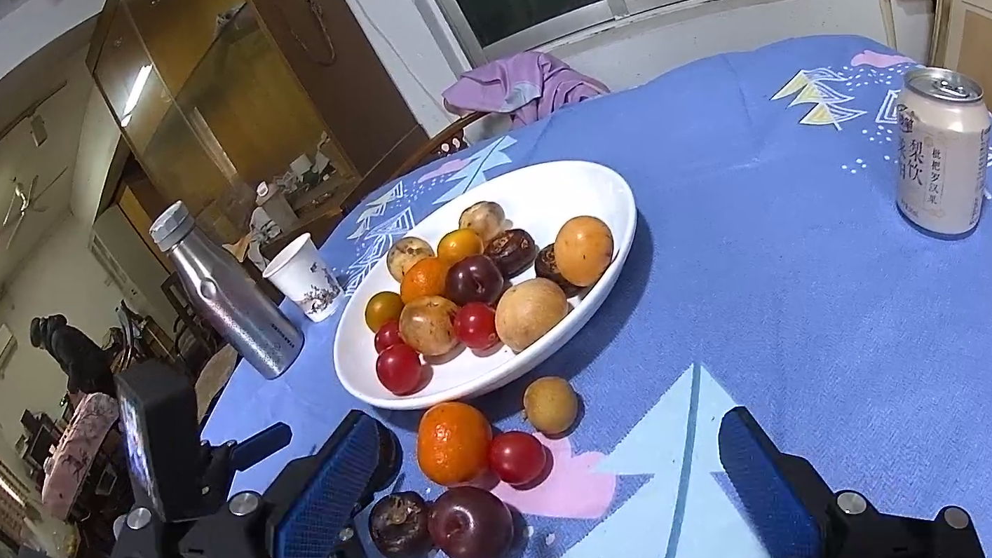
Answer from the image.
width across the small red tomato near (518, 458)	28 mm
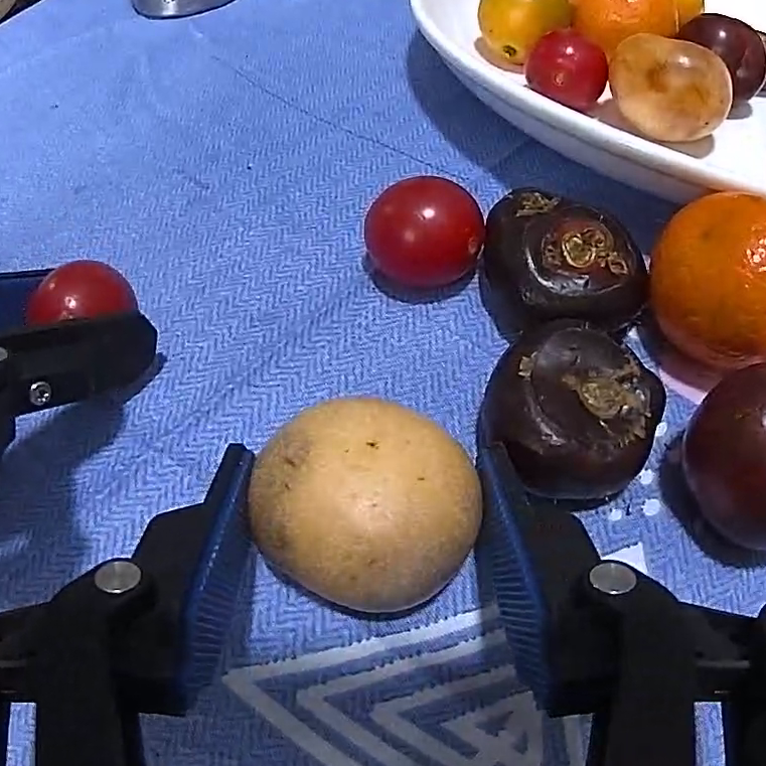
width across the round tan fruit near (361, 496)	42 mm
